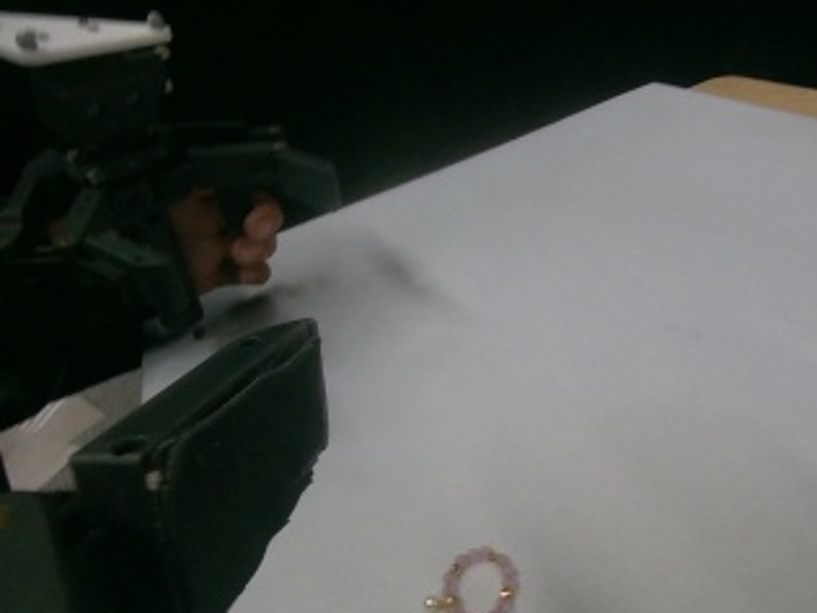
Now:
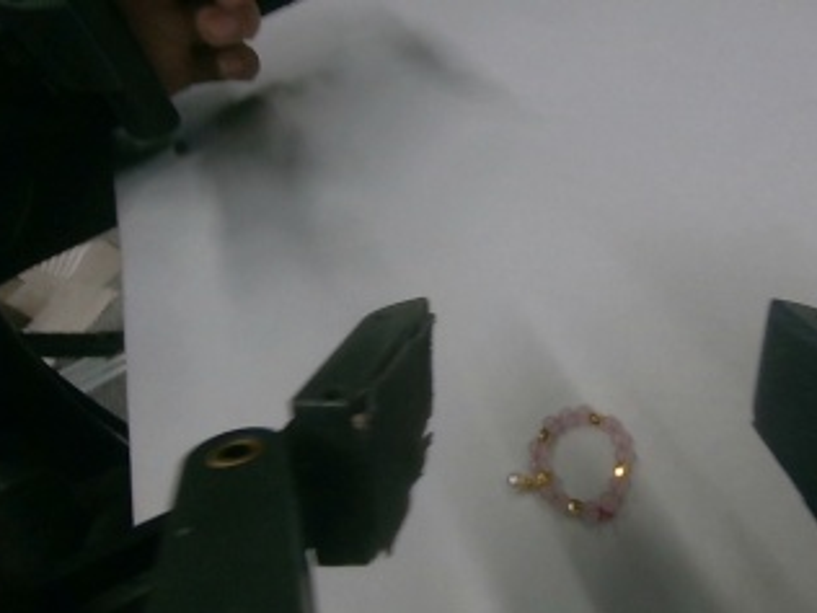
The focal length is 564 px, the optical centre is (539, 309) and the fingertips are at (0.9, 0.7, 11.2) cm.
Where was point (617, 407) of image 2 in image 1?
[510, 548]
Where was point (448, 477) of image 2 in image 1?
[381, 600]
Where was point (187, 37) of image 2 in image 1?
[220, 257]
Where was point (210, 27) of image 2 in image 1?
[241, 252]
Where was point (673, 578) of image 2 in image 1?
out of view
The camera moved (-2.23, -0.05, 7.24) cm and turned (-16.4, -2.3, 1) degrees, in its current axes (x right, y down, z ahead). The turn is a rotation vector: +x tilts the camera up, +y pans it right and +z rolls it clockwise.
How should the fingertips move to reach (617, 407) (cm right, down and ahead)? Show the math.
Same point in image 1: (510, 548)
Lens distortion: small
With the camera's turn undone = (510, 548) rotated by (16.4, 2.3, -1) degrees = (537, 374)
Shift in x = 537 - 617 = -80 px
Pixels from centre = 537 - 539 = -2 px
Depth = (focal length × move right - pixels from centre × move ahead) / shift = (564 × (-2.23) - (-2) × 7.24) / (-80) = (-1257.72 - (-14.48)) / (-80) = -1243.24 / (-80) = 15.5 cm
Right of the camera = (x - centre x) × depth / focal length = (617 - 539) × 15.5 / 564 = 2.1 cm
Down from the camera = (y - centre y) × depth / focal length = (407 - 309) × 15.5 / 564 = 2.7 cm
Offset = (right, down, depth) - fingertips = (2.1, 2.7, 15.5) - (0.9, 0.7, 11.2) = (1.2, 2.0, 4.3) cm
Between the fingers? no
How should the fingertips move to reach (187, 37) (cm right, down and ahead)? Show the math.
Same point in image 1: (220, 257)
Lens distortion: small
With the camera's turn undone = (220, 257) rotated by (16.4, 2.3, -1) degrees = (226, 94)
Shift in y = 94 - 37 = 57 px
Pixels from centre = 94 - 309 = -215 px
Depth = (focal length × move down - pixels from centre × move ahead) / shift = (564 × (-0.05) - (-215) × 7.24) / 57 = (-28.2 - (-1556.6)) / 57 = 1528.4 / 57 = 26.8 cm
Right of the camera ≈ -16.9 cm
Down from the camera ≈ -13.1 cm
Offset = (right, down, depth) - fingertips = (-16.9, -13.1, 26.8) - (0.9, 0.7, 11.2) = (-17.8, -13.8, 15.6) cm
Between the fingers? no
